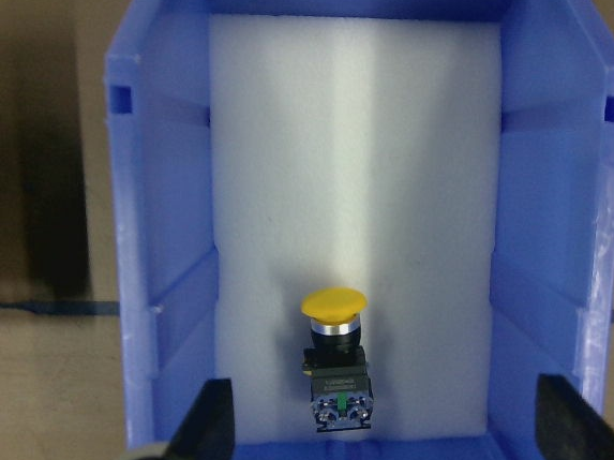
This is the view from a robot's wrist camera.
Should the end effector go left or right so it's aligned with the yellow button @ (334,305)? left
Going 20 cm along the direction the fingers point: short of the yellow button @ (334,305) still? no
